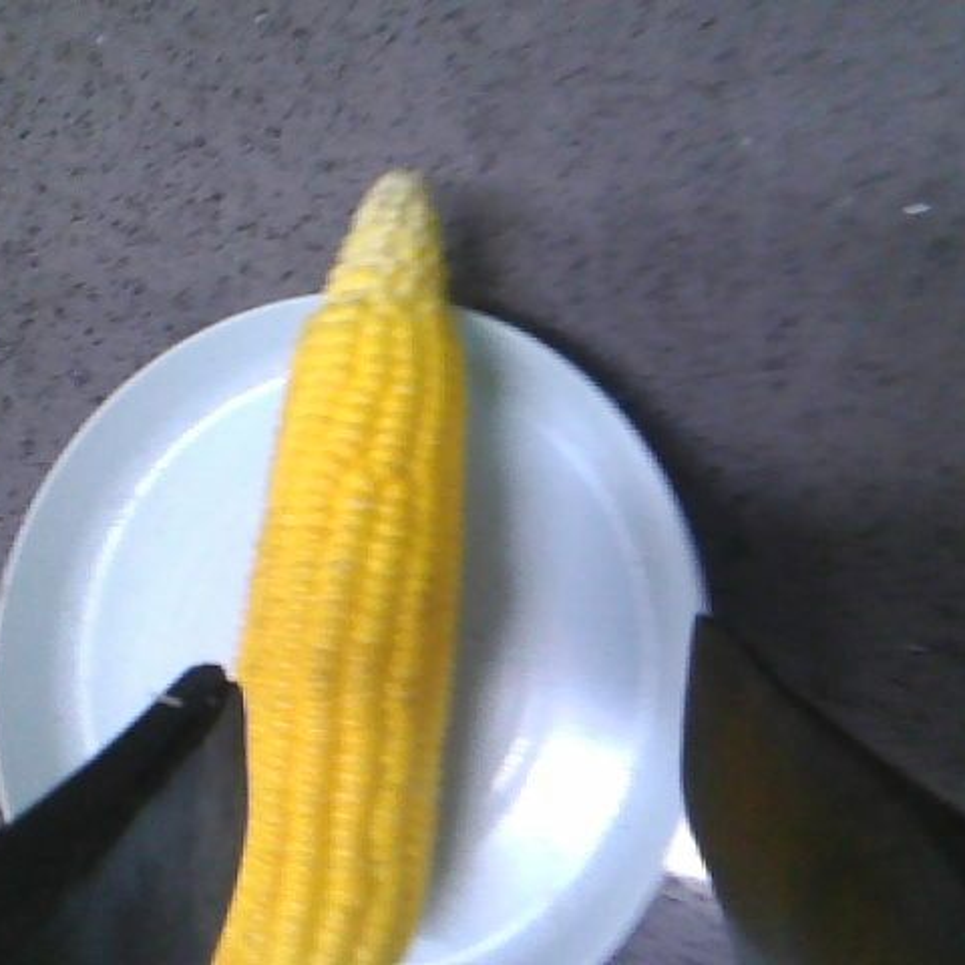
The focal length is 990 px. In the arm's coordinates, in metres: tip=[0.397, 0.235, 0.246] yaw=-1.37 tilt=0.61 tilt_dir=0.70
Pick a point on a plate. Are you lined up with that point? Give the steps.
Plate: pixel (123, 588)
Where the gripper would land if it went straight down: (635, 678)
Gap right in the image ≈ -0.135 m
Gap up in the image ≈ 0.024 m
Image right, in the arm's axes = (cos(yaw), sin(yaw)) = (cos(-1.37), sin(-1.37)) = (0.199, -0.980)
Image up, in the arm's axes = (-sin(yaw), cos(yaw)) = (0.980, 0.199)
Move = gap right × image right + gap up × image up = -0.135 × (0.199, -0.980) + 0.024 × (0.980, 0.199) = (-0.003, 0.137) m
New position = tip + move = (0.397, 0.235) + (-0.003, 0.137) = (0.394, 0.372) m
Length of the move = √((-0.003)² + 0.137²) = 0.137 m
Lined up (within 0.02 m)? 0.137 ≥ 0.02, so no
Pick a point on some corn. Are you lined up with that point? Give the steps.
Corn: pixel (350, 622)
Where the gripper would land if it went straight down: (635, 678)
Gap right in the image ≈ -0.048 m
Gap up in the image ≈ 0.014 m
Image right, in the arm's axes = (cos(yaw), sin(yaw)) = (cos(-1.37), sin(-1.37)) = (0.199, -0.980)
Image up, in the arm's axes = (-sin(yaw), cos(yaw)) = (0.980, 0.199)
Move = gap right × image right + gap up × image up = -0.048 × (0.199, -0.980) + 0.014 × (0.980, 0.199) = (0.004, 0.050) m
New position = tip + move = (0.397, 0.235) + (0.004, 0.050) = (0.401, 0.285) m
Length of the move = √(0.004² + 0.050²) = 0.050 m
Lined up (within 0.02 m)? 0.050 ≥ 0.02, so no
